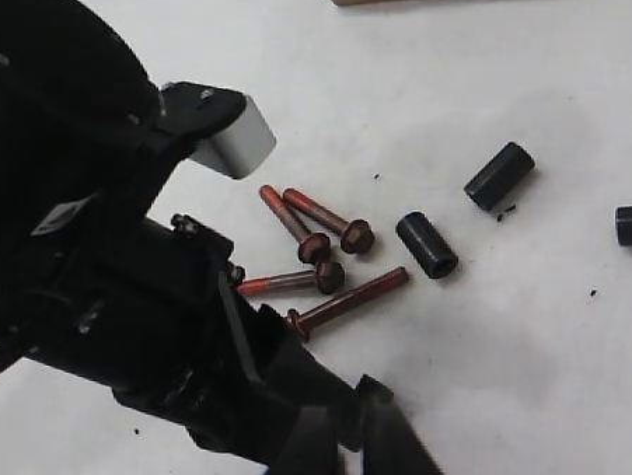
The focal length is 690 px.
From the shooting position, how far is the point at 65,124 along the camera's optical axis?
7.30 inches

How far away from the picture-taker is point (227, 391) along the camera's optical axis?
24.8 centimetres

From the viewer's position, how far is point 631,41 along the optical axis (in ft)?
1.164

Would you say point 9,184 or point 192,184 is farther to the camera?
point 192,184

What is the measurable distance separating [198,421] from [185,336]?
31 mm

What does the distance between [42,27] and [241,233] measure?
0.258 m

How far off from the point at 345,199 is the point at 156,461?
186 millimetres

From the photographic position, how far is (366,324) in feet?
1.197

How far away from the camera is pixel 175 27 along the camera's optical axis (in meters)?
0.564

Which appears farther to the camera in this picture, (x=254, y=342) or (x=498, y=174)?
(x=498, y=174)

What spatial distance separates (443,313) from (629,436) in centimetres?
10.2

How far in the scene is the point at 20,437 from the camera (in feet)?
1.517

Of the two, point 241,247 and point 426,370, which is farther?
point 241,247

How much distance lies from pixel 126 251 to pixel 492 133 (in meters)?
0.225

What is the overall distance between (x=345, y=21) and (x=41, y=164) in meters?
0.319

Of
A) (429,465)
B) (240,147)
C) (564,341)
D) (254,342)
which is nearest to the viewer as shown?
(429,465)

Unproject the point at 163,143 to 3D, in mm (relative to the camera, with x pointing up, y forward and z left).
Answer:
(30, 227, 49)

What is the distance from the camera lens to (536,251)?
0.333 meters

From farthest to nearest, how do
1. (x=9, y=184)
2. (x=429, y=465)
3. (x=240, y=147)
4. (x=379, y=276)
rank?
(x=379, y=276)
(x=240, y=147)
(x=9, y=184)
(x=429, y=465)

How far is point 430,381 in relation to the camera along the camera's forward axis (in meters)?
0.334

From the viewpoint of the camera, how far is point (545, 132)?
0.358m

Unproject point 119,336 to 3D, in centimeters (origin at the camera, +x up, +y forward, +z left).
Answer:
(-3.3, 23.2, 6.5)

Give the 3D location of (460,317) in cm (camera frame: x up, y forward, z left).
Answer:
(-4.0, 33.9, -7.2)
